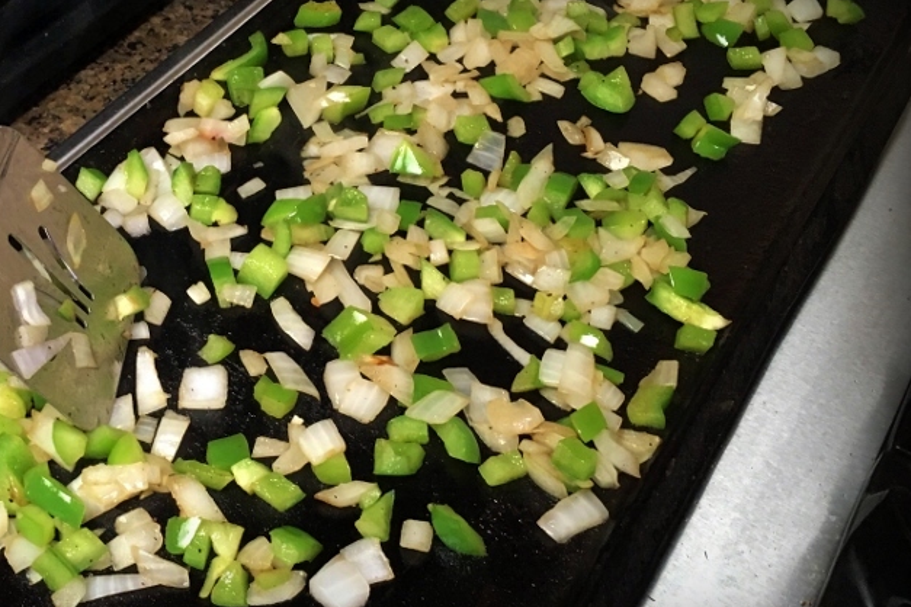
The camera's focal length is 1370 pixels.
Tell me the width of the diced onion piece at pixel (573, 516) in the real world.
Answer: 0.5 inches
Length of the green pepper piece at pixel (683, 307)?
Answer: 1.2 inches
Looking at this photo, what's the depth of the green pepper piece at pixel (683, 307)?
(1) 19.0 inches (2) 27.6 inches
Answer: 1
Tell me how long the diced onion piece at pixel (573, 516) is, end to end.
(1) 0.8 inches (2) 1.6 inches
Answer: 1
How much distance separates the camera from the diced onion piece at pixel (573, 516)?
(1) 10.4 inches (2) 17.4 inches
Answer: 2
